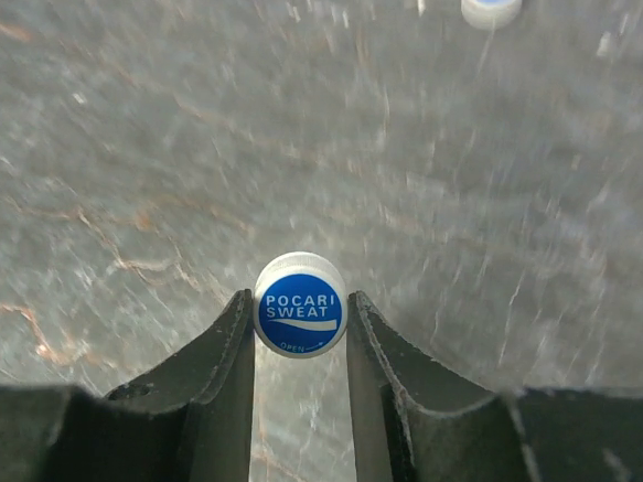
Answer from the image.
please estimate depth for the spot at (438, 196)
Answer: It's about 9.2 inches away.
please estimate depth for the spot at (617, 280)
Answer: It's about 8.1 inches away.
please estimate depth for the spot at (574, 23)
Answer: It's about 9.5 inches away.
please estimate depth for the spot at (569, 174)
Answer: It's about 8.7 inches away.
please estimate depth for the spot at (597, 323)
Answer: It's about 8.0 inches away.
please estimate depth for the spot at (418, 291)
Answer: It's about 8.8 inches away.
